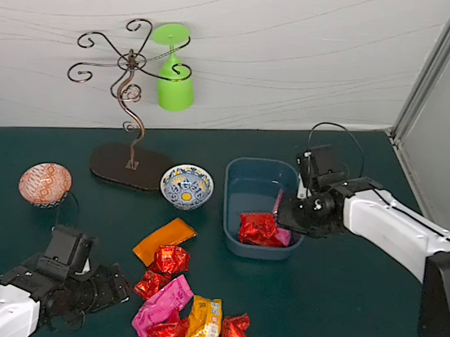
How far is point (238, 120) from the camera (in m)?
1.239
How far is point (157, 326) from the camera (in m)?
0.868
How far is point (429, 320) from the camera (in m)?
0.524
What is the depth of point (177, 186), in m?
1.117
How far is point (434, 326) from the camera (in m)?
0.517
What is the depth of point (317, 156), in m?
0.770
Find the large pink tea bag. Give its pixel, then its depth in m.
(174, 297), 0.907 m
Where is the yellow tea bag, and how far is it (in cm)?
(204, 323), 87.9 cm
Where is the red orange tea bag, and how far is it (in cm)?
(170, 258), 96.8 cm
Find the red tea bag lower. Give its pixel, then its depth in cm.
(168, 334), 86.5 cm
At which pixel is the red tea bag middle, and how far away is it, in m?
(151, 280), 0.942 m
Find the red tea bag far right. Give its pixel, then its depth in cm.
(236, 331), 86.9 cm
